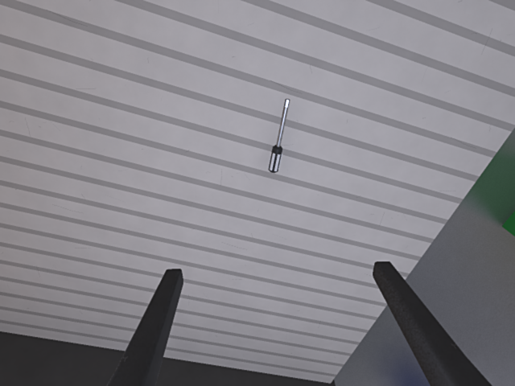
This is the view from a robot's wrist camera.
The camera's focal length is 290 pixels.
### Which way to the spot at pixel column 292, row 151 from the tool tip, left or right? Format: JSON
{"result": "right"}

### How far ahead, along the approach direction, is the spot at pixel column 274, row 211 from the gripper fingers (metres)? Format: JSON
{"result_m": 0.311}

### displacement to the spot at pixel column 228, row 108, fingertip origin, gripper axes
Report lengths in metres. Format: JSON Count right and up and forward as positive.
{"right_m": -0.041, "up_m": 0.021, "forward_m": 0.305}

### With a tolerance of 0.023 metres, is the gripper pointed at the screwdriver? Format: JSON
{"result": false}

### The screwdriver: how far in front of the fingers, along the direction the hand points (metres)? Format: JSON
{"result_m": 0.293}

